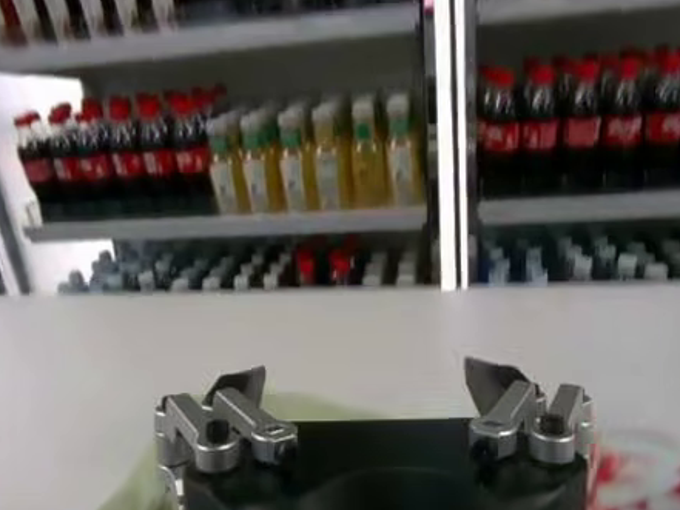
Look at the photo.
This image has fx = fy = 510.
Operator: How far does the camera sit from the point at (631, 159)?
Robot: 91.1 centimeters.
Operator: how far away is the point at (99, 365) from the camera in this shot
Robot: Close to 41.2 centimeters.
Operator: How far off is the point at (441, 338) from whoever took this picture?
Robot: About 39.6 centimeters.
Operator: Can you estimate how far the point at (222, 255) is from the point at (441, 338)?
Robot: About 98.2 centimeters apart.
